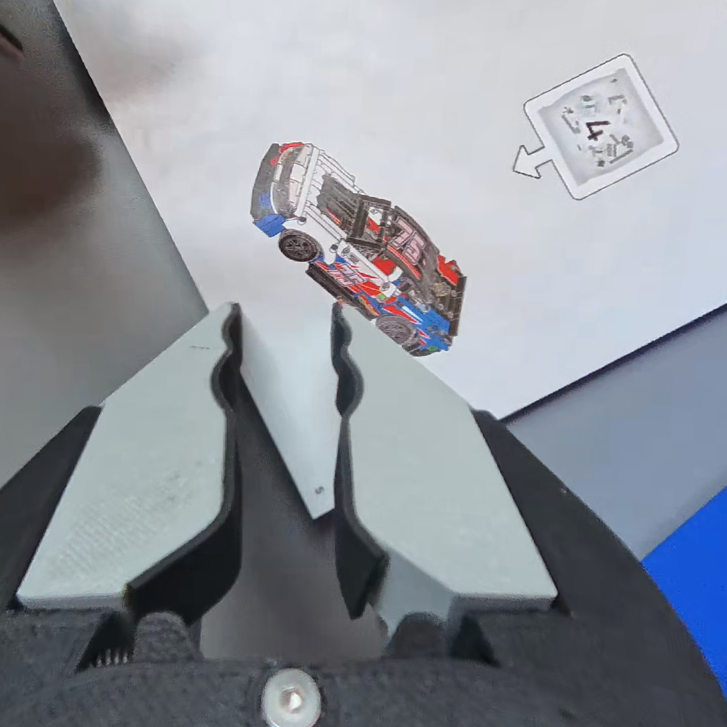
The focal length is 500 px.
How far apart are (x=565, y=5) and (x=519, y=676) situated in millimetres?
194

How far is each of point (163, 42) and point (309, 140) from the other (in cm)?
5.6

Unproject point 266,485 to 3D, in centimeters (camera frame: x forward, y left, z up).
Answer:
(15.3, 3.2, -3.8)

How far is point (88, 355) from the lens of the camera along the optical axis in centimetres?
14.5

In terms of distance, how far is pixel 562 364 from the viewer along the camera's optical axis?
0.553 ft

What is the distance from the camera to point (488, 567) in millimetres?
71

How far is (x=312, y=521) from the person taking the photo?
6.12 inches

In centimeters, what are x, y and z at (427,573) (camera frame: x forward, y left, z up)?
(6.8, -0.8, -2.8)

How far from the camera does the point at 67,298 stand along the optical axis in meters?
0.144

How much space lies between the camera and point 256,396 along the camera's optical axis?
0.152 metres

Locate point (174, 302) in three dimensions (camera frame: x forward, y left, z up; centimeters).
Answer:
(15.0, 6.1, 1.9)

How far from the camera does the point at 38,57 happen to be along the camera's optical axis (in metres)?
0.145

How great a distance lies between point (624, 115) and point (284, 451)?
0.502ft

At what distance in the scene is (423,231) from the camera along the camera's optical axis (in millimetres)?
162

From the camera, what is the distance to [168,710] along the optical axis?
0.154 ft

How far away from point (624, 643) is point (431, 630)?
2.3 cm
